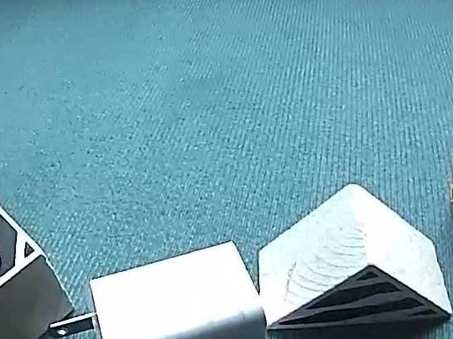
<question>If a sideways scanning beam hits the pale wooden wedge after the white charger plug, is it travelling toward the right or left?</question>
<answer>right</answer>
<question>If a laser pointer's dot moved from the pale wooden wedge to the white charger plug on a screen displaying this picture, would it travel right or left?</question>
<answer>left</answer>
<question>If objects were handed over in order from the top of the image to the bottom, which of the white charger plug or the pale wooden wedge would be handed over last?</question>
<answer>the white charger plug</answer>
